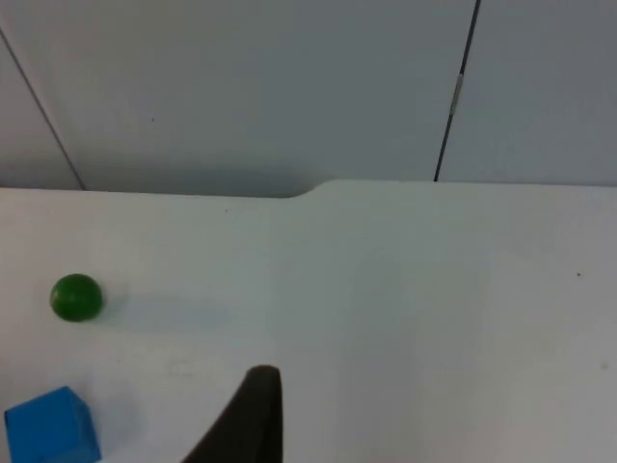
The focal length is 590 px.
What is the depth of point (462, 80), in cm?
52.0
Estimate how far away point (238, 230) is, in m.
0.610
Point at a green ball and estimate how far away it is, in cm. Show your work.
Position in the image: (75, 298)
Edge pixels: (76, 274), (76, 321)
Apparent span = 321 - 274 = 47 px
Real span: about 4.2 cm
Depth = focal length * real span / apparent span = 590 * 4.2 / 47 = 52.7 cm
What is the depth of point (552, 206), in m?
0.612
